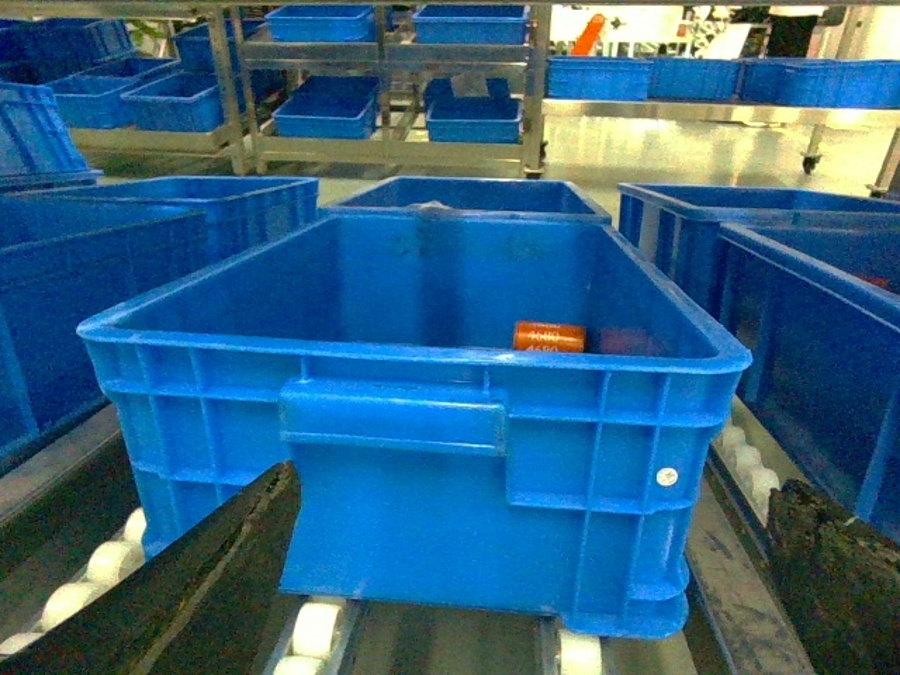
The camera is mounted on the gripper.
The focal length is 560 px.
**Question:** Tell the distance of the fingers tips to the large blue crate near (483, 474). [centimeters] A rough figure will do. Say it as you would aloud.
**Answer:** eighteen centimetres

